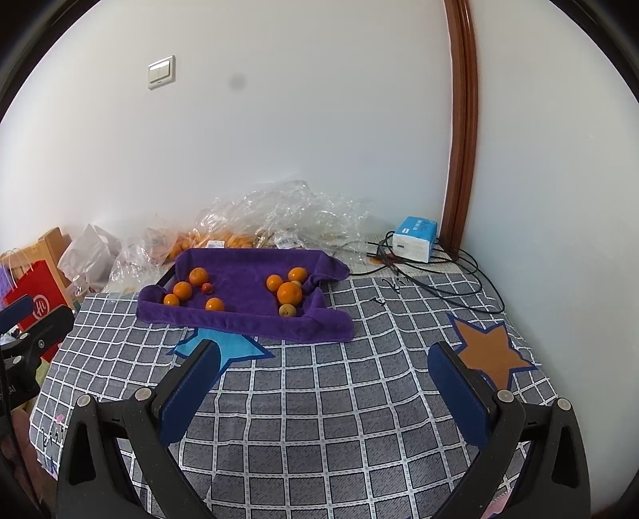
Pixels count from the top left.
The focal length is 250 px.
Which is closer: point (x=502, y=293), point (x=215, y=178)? Point (x=502, y=293), by the look of it.
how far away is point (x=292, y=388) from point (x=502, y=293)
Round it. Roughly 49 cm in a straight line.
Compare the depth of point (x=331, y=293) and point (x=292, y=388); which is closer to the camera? point (x=292, y=388)
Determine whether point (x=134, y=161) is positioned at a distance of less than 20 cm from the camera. No.
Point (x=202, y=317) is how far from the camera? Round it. Around 35 cm.
